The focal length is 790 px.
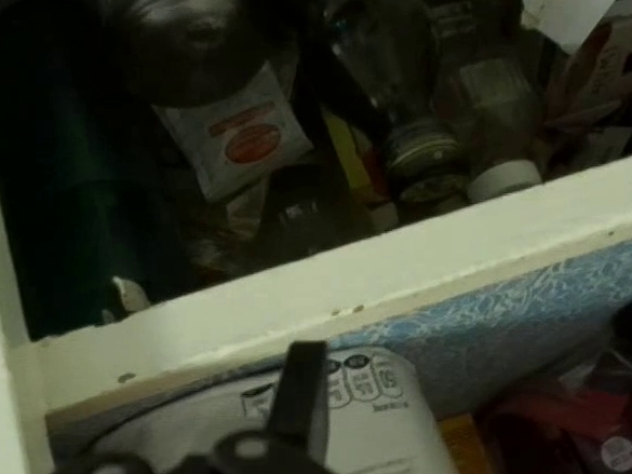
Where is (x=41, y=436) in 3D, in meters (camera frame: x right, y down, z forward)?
(-0.072, 0.053, 0.214)

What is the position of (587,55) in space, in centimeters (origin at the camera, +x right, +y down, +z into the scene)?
(16.3, -10.9, 47.1)

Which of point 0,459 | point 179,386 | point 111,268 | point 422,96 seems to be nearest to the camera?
point 0,459

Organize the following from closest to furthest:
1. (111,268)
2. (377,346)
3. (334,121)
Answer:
1. (377,346)
2. (111,268)
3. (334,121)

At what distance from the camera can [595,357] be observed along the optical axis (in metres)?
0.367

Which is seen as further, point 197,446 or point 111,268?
point 111,268

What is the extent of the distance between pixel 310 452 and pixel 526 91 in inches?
13.46

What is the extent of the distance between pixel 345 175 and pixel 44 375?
294 millimetres

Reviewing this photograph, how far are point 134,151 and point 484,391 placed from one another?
232 mm

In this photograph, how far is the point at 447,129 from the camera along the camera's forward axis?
317 mm

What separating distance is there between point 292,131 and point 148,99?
105 millimetres

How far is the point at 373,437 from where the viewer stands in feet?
0.809

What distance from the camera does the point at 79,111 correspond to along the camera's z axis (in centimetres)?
45.2

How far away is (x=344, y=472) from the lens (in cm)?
23.6

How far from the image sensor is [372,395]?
10.08 inches

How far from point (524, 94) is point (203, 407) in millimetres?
265

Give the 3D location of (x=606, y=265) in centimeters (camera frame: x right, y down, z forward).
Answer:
(10.4, 1.0, 27.5)

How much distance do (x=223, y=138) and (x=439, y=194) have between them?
7.25 inches

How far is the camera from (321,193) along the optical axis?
1.636 ft

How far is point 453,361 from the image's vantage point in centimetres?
32.5

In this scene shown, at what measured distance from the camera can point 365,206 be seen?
0.492 metres

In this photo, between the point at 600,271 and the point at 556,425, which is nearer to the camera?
the point at 600,271
